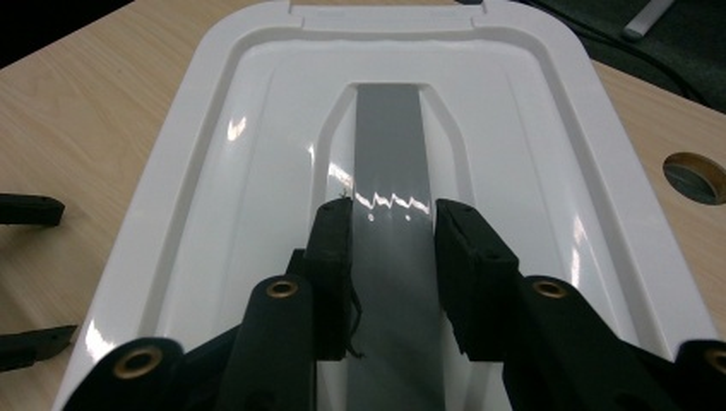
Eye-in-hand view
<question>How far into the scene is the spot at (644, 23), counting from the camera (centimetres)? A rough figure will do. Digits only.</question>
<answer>134</answer>
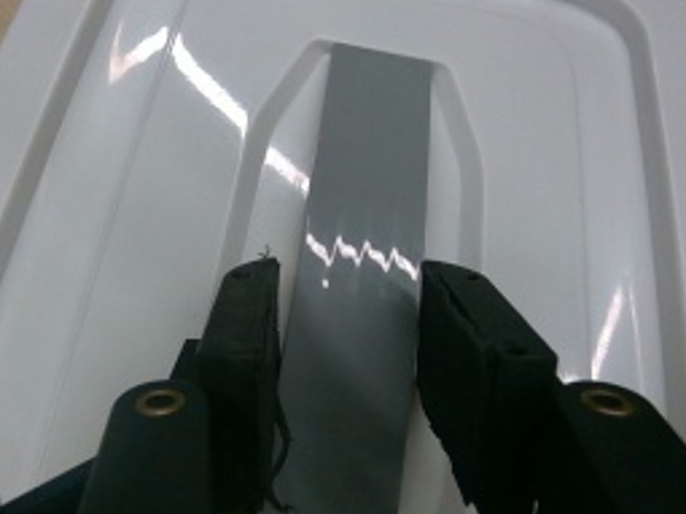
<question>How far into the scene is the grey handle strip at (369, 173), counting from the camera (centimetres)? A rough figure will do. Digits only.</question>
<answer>12</answer>
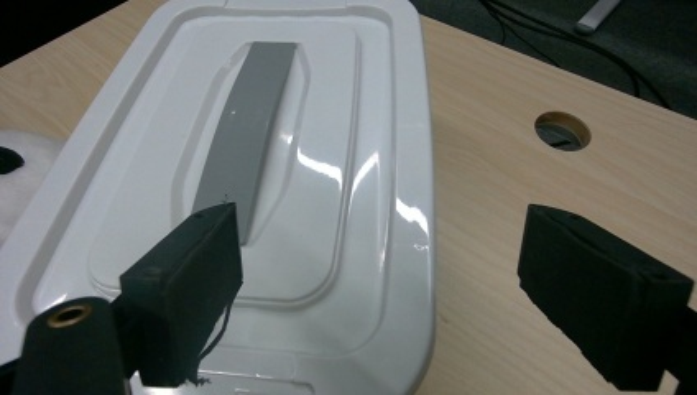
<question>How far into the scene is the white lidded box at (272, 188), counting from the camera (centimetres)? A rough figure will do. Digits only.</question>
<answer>15</answer>
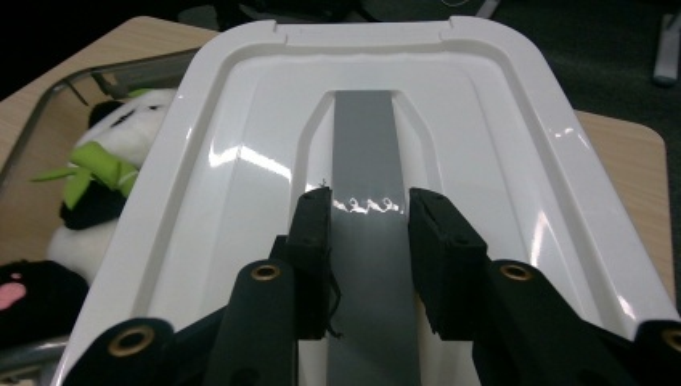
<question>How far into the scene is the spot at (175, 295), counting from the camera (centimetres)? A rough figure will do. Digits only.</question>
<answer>13</answer>
